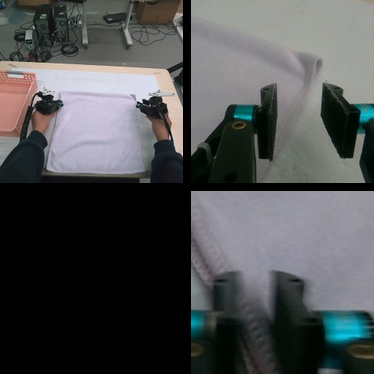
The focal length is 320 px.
(1) What depth would a depth sensor at the camera report for pixel (191, 200)?
A: 121 mm
B: 68 mm
Solution: A
(2) How far from the camera would you say pixel (319, 217) is?
A: 53 mm
B: 32 mm
C: 152 mm
D: 90 mm
Solution: C
(3) If I'm looking through this camera, how far away is pixel (347, 200)?
A: 37 mm
B: 61 mm
C: 100 mm
D: 164 mm
Solution: D
